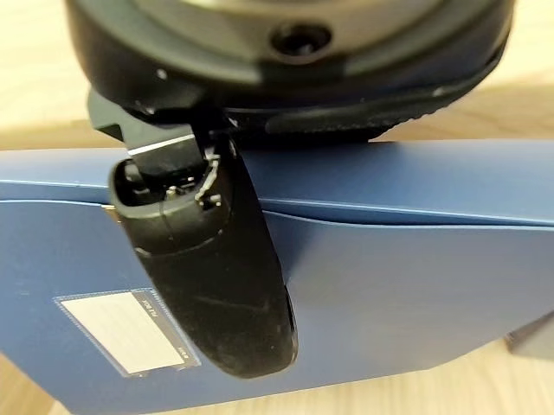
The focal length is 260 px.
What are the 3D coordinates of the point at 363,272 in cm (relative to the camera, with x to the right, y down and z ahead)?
(3.6, 2.3, 10.6)

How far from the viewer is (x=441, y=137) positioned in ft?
0.47

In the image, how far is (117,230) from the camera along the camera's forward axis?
100mm

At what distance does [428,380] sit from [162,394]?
233mm

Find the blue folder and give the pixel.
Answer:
(390, 285)

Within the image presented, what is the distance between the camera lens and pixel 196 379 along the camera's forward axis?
7.13 inches

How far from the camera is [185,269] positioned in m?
0.06

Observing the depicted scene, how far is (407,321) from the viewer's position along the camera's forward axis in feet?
0.45

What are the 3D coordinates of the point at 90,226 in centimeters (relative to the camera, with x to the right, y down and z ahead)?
(-7.3, 0.5, 10.1)

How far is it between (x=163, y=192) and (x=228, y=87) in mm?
29

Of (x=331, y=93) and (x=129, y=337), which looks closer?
(x=331, y=93)

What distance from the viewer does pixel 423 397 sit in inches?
9.26

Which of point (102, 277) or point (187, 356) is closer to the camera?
point (102, 277)

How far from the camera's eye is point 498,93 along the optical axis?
0.12 meters

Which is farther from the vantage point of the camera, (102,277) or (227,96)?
(102,277)

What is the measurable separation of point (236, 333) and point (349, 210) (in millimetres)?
52

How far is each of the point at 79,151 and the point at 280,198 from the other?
9.2cm

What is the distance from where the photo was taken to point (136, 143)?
5.7 cm
